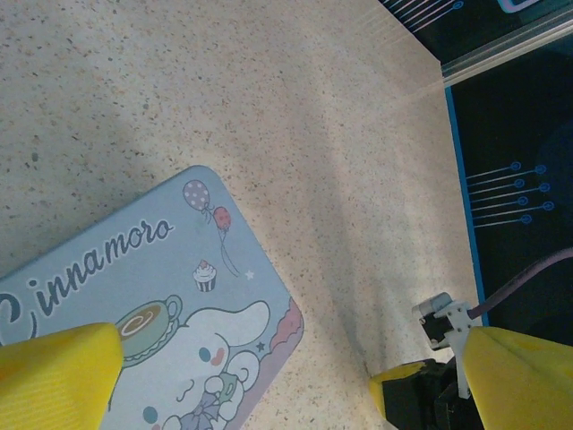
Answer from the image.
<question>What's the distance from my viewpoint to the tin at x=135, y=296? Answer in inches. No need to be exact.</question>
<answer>It's about 6 in away.</answer>
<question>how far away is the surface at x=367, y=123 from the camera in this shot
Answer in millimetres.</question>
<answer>Roughly 492 mm.</answer>
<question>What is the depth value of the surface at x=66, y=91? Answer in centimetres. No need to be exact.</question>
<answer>The depth is 22 cm.</answer>
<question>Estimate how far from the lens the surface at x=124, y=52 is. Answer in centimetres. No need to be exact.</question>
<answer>The camera is 26 cm from the surface at x=124, y=52.</answer>
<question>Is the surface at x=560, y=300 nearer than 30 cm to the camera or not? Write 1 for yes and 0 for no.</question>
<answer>0</answer>
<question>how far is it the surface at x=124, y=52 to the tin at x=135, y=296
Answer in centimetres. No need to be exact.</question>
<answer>The distance is about 19 cm.</answer>
